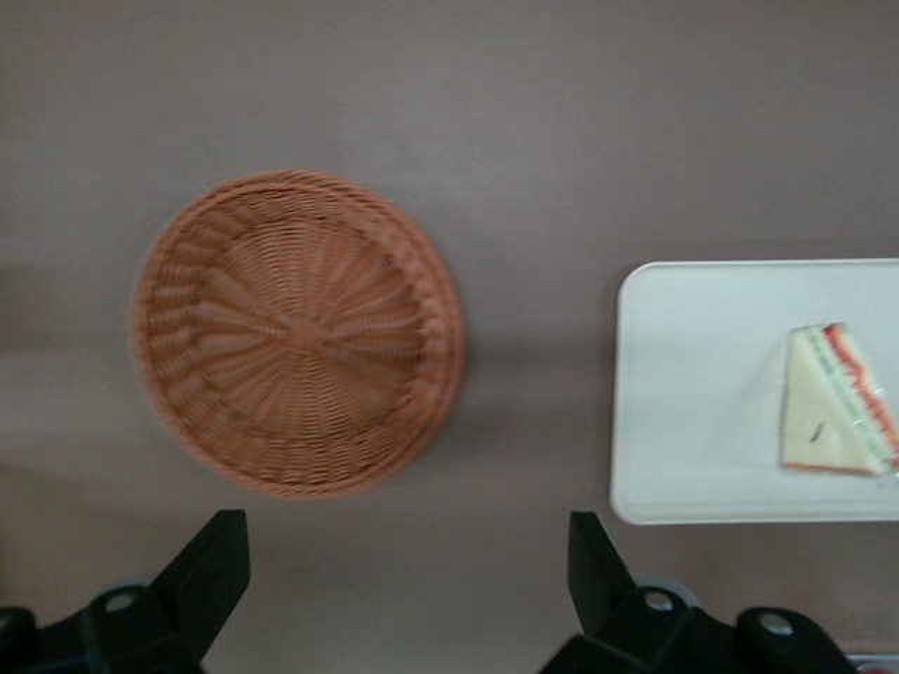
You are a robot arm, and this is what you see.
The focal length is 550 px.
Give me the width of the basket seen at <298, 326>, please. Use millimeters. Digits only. 288
